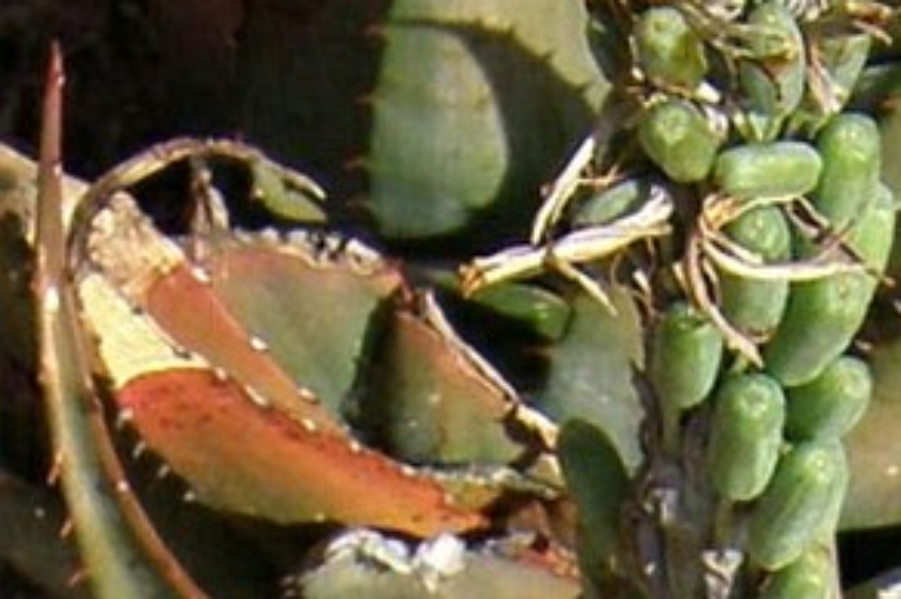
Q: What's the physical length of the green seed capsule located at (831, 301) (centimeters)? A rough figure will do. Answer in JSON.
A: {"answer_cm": 3}
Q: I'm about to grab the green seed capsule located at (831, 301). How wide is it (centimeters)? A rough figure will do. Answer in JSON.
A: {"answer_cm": 1}
